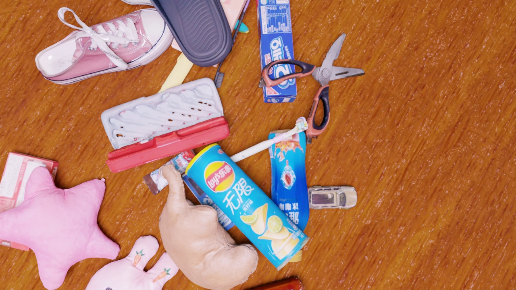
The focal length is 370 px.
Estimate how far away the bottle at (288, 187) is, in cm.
62.5
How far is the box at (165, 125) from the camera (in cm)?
60.2
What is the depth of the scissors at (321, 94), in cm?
62.3
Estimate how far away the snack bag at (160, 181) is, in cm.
63.5
